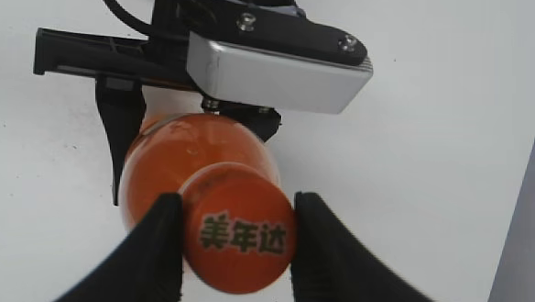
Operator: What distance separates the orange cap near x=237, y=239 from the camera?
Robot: approx. 0.104 m
